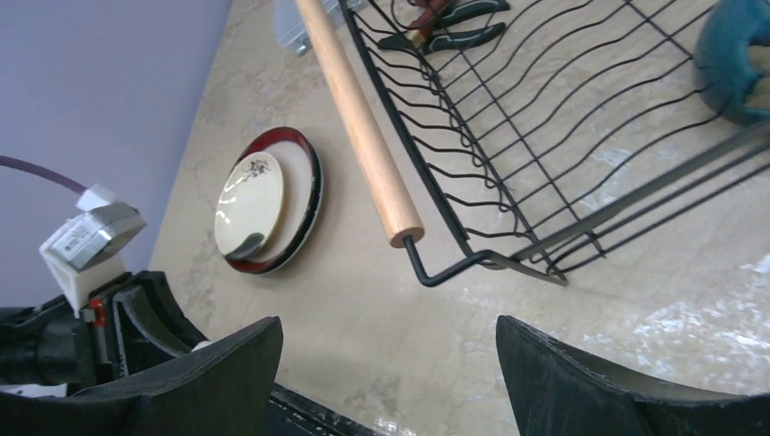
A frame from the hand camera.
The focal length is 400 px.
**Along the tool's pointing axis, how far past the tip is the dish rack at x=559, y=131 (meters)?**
0.233

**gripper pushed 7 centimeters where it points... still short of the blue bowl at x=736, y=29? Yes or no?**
Yes

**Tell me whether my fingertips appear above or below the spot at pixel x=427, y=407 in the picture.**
Above

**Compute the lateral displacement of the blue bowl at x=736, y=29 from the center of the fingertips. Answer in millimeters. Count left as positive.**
-212

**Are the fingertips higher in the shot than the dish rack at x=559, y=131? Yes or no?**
No

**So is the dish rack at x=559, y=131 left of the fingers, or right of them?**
right

